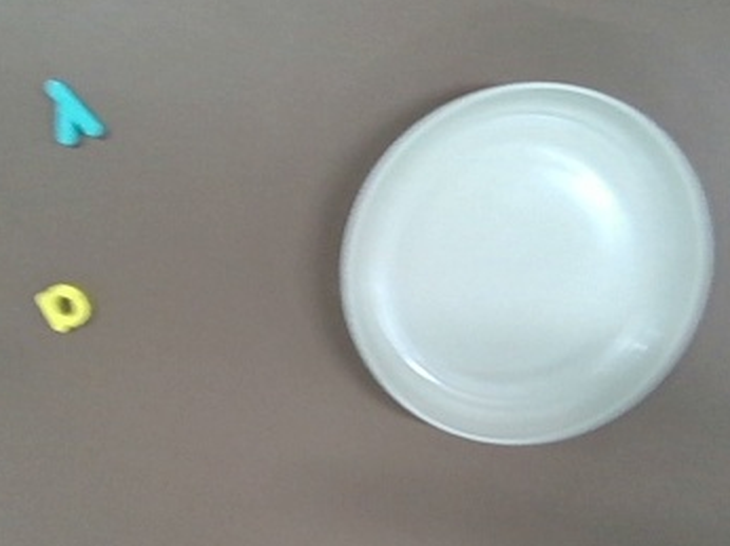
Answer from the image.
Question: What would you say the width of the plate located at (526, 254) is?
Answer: 20.1 cm

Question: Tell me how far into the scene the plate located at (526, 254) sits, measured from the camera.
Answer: 46.1 cm

